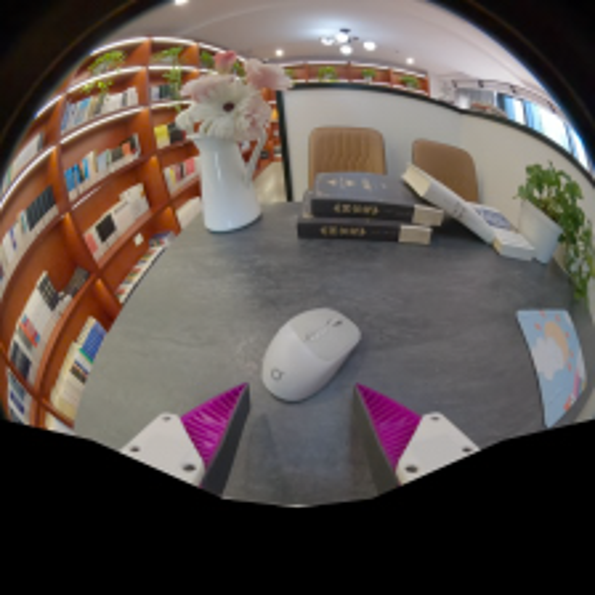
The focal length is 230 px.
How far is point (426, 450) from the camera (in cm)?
6.6
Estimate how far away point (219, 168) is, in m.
0.365
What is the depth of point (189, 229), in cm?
47.2
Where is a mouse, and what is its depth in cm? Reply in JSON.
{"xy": [312, 349], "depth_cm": 19.4}
